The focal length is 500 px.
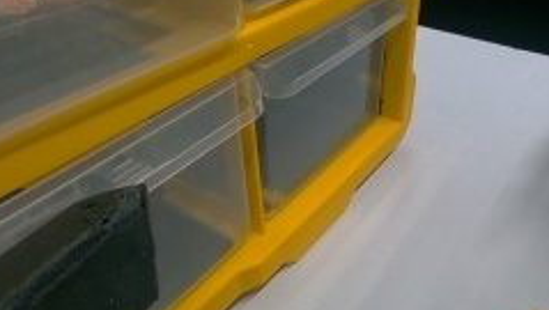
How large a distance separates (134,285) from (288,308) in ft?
0.488

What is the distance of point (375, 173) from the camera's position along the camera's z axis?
298 millimetres

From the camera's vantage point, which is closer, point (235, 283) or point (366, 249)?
point (235, 283)

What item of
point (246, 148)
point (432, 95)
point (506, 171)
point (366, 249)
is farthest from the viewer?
point (432, 95)

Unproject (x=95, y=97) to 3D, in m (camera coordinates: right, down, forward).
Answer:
(-0.045, -0.014, 0.136)

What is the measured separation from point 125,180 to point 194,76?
3.9 centimetres

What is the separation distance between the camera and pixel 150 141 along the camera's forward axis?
149mm

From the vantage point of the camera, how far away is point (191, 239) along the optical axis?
0.194m

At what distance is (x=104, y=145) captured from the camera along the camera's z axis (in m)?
0.144

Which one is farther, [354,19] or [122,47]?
[354,19]

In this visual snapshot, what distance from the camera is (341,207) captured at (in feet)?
0.869

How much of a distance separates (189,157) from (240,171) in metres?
0.048

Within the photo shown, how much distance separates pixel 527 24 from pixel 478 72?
96 mm

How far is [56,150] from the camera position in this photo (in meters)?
0.132

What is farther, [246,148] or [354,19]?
[354,19]

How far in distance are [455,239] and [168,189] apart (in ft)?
0.504

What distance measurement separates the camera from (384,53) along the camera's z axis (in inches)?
11.00

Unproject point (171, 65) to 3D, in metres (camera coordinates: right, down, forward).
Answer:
(-0.029, -0.026, 0.152)

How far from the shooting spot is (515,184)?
0.281 meters

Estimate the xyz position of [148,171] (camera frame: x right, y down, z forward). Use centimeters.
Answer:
(-3.5, 0.5, 14.8)

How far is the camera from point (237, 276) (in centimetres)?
21.3

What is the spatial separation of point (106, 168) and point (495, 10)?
1.403ft

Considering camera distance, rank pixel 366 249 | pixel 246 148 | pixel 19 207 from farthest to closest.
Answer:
pixel 366 249 → pixel 246 148 → pixel 19 207
